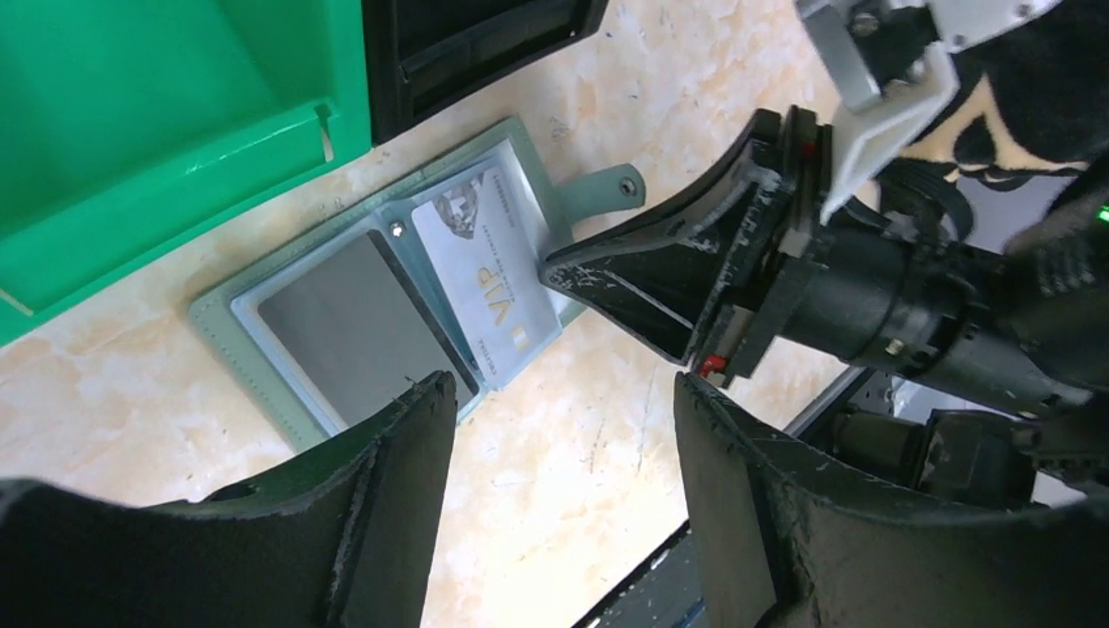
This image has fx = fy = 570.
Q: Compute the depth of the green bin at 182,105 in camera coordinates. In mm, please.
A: The depth is 182 millimeters.
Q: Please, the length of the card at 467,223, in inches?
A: Somewhere around 3.5 inches.
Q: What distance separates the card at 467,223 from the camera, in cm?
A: Roughly 24.2 centimeters.
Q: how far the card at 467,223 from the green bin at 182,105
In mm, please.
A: Best guess: 107 millimeters.
